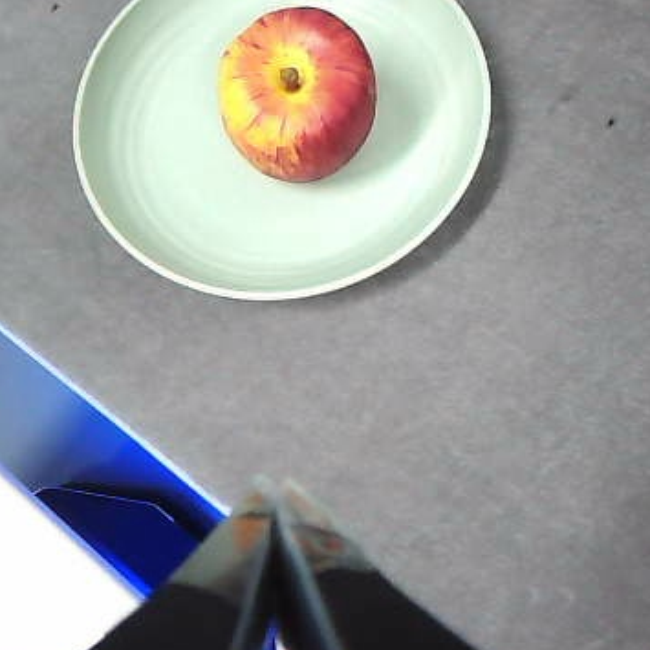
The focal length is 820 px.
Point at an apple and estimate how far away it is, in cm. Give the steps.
Pixel: (295, 79)
Edge pixels: (296, 8), (296, 180)
Size in the image = 180 - 8 = 172 px
True size: about 7.2 cm
Depth = focal length * true size / size in the image = 820 * 7.2 / 172 = 34.3 cm
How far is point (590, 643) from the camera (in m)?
0.33
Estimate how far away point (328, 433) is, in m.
0.37
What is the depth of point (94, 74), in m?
0.41
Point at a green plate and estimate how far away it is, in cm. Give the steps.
Pixel: (231, 231)
Edge pixels: (75, 117), (487, 117)
Size in the image = 487 - 75 = 412 px
True size: about 19.8 cm
Depth = focal length * true size / size in the image = 820 * 19.8 / 412 = 39.4 cm
